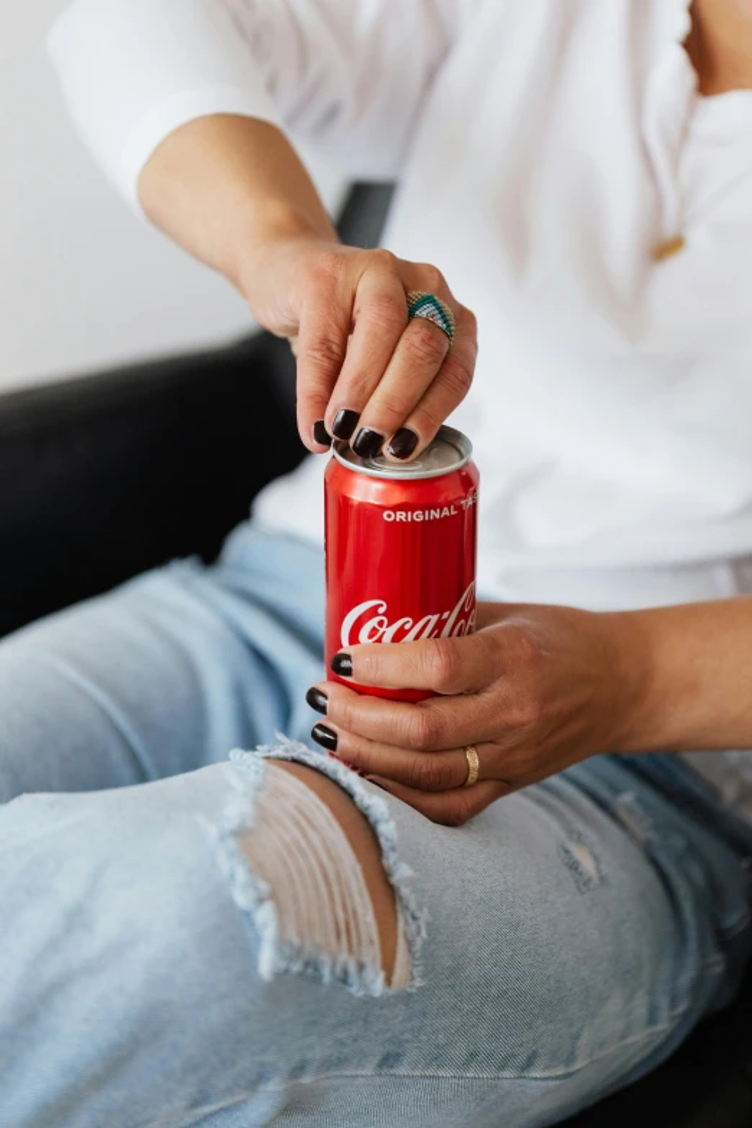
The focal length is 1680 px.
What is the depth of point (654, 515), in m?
0.896
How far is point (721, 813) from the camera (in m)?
0.905
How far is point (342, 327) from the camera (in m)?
0.744
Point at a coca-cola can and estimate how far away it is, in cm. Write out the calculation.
Pixel: (401, 551)
Opposite edges: (375, 695), (444, 427)
Size in the image = √((444 − 375)² + (695 − 427)²) = 277 px
Real size ≈ 11.7 cm
Distance from the camera = focal length × real size ÷ size in the image = 1680 × 11.7 ÷ 277 = 71.0 cm
